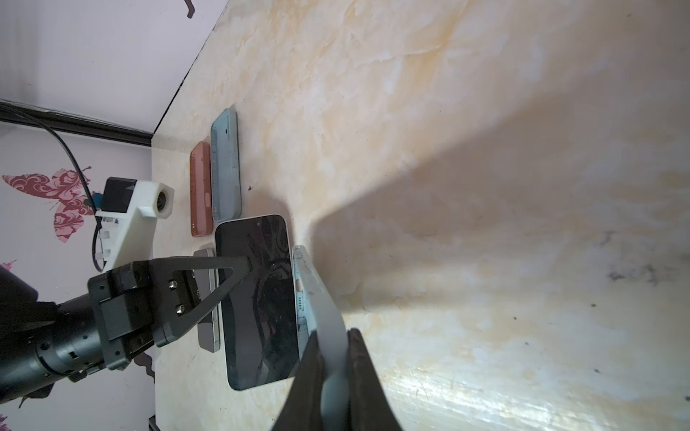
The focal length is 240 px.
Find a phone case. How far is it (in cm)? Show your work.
Pixel: (199, 157)
Endpoints: (199, 142), (202, 235)
Apparent size = sqrt((202 - 199)^2 + (235 - 142)^2) = 93 px
True size: about 15.3 cm
Distance from the camera = focal length * true size / apparent size = 240 * 15.3 / 93 = 39.5 cm
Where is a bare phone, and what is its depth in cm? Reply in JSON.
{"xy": [209, 346], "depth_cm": 36.8}
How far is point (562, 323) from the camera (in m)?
0.12
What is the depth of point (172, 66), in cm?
53.6
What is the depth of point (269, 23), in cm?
29.7
